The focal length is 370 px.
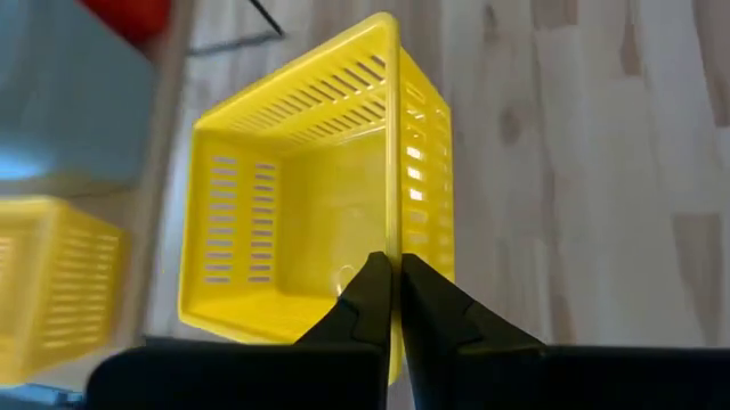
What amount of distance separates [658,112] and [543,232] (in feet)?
0.471

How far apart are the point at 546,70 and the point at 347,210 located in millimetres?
277

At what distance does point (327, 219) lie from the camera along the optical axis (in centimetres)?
21.2

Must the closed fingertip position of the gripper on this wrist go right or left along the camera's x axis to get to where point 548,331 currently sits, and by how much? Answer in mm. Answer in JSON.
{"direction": "right", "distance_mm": 141}

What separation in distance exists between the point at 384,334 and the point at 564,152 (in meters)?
0.333

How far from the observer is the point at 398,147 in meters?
0.110

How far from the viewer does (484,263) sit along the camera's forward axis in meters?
0.337

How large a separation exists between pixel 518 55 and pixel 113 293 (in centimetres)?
41.8

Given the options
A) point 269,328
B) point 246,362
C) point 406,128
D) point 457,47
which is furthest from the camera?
point 457,47

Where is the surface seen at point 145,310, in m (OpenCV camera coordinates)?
(-0.169, 0.078, 0.279)

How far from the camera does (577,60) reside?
1.147ft

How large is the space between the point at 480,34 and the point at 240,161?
30.1 cm

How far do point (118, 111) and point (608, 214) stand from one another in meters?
0.405

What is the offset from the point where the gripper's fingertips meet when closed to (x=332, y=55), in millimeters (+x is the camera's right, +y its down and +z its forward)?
(-24, -78, 33)

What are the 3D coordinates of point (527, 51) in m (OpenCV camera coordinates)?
(0.161, -0.157, 0.368)

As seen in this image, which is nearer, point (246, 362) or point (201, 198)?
point (246, 362)

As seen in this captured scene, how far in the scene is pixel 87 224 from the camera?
0.252m

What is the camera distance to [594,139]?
329 mm

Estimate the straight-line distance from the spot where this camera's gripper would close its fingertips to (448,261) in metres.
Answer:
0.056

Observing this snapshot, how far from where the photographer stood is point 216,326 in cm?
17.4

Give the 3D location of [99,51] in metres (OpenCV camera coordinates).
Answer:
(-0.194, -0.113, 0.264)

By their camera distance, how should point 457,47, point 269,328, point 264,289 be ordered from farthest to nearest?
point 457,47, point 264,289, point 269,328

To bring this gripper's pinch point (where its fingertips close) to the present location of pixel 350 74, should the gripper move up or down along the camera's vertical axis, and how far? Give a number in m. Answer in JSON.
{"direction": "up", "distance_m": 0.074}

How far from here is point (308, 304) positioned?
203mm

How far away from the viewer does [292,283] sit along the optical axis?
22.5 cm

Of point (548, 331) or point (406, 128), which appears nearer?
point (406, 128)

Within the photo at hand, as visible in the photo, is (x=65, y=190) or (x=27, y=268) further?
(x=65, y=190)
